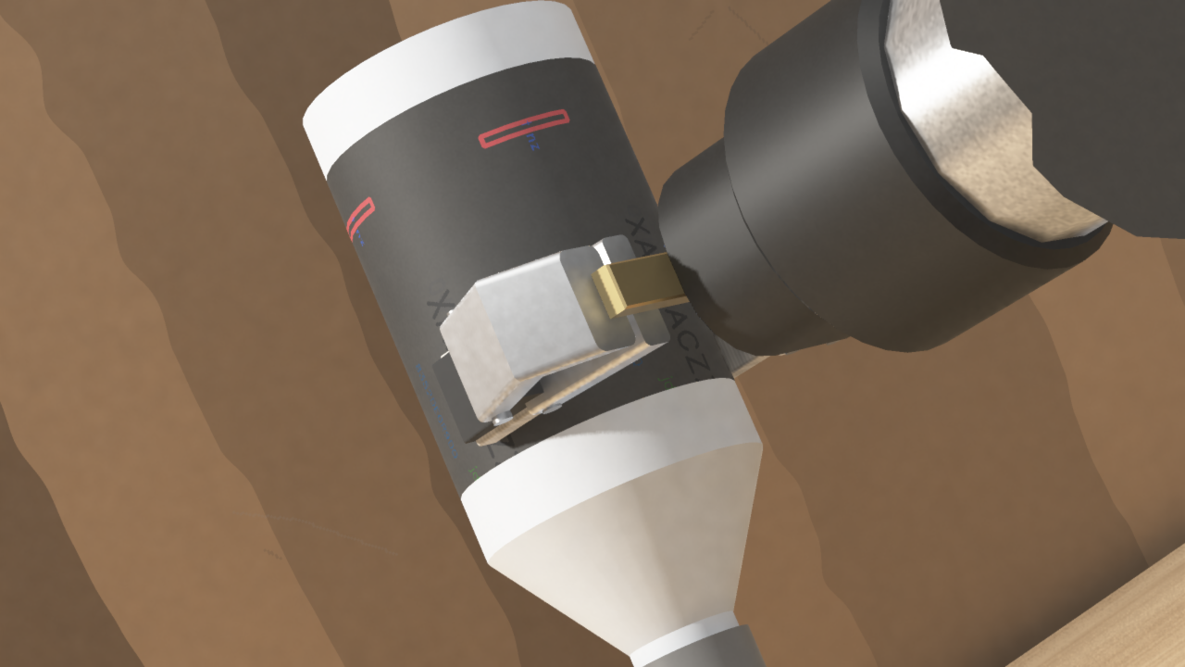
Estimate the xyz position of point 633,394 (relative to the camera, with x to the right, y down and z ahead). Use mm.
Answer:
(9, 14, 757)

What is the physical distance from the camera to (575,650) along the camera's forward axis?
95.0cm

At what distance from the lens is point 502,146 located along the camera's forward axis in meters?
0.768

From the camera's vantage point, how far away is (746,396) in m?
0.965

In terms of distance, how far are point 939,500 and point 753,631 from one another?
7.1cm

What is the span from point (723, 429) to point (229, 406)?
7.11 inches

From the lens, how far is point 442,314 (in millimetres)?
768

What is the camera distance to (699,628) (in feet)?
2.518

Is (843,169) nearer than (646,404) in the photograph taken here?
Yes

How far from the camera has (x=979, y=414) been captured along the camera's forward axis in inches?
39.43

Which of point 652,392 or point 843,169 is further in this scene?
point 652,392

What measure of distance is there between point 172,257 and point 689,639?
0.197 metres

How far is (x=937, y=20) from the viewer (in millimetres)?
664

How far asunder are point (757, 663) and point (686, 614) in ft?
0.067

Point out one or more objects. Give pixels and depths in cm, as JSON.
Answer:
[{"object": "bottle", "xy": [503, 190], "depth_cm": 76.5}]

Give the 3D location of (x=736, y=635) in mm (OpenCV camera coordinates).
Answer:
(33, 69, 769)

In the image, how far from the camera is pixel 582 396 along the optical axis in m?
0.756

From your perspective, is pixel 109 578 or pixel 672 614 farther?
pixel 109 578
